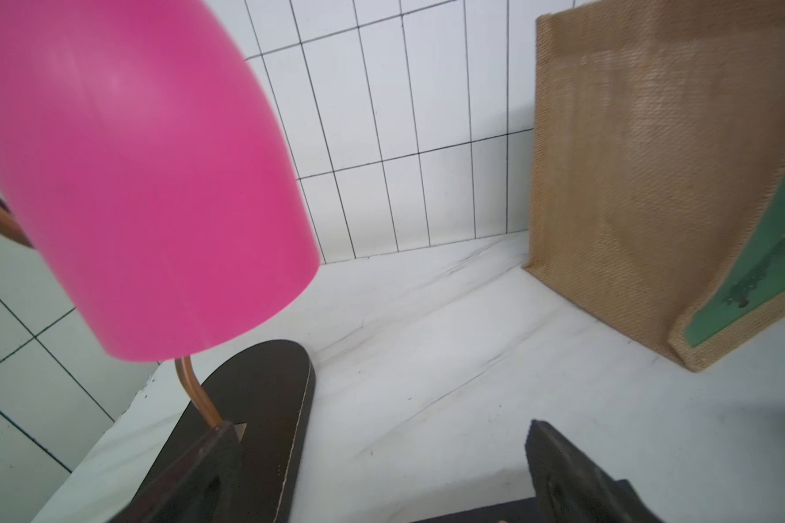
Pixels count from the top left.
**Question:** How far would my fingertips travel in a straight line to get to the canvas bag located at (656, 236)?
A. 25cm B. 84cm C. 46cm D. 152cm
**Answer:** A. 25cm

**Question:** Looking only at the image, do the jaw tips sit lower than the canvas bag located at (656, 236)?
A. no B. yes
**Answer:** B. yes

